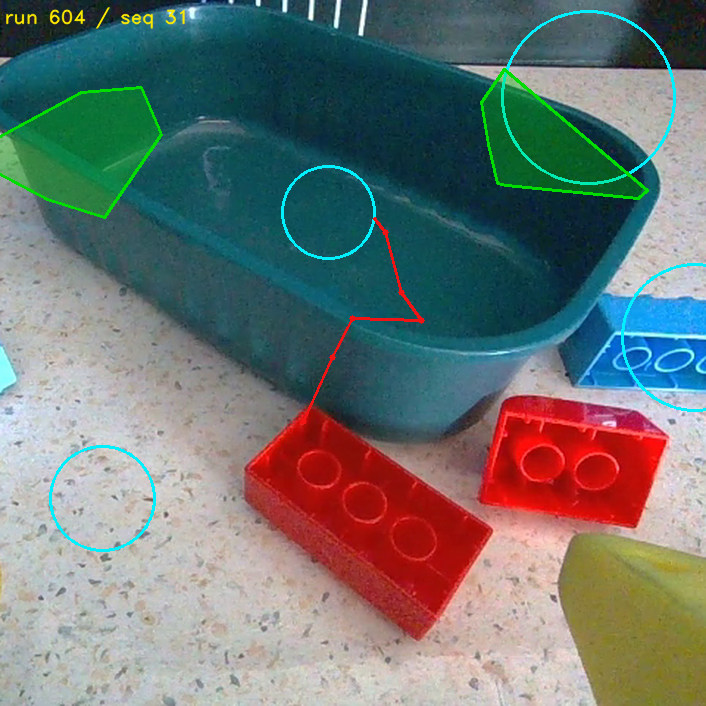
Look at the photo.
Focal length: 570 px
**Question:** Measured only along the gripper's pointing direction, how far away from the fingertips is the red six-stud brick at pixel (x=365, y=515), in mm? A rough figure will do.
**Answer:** 53

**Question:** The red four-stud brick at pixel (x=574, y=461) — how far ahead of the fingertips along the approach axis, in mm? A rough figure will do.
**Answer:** 65

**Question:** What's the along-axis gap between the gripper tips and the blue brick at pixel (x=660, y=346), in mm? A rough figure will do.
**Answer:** 118

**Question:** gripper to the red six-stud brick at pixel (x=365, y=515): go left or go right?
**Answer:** right

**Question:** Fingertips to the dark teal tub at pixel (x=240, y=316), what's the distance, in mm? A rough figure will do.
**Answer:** 107

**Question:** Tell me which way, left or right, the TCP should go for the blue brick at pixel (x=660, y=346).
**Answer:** right

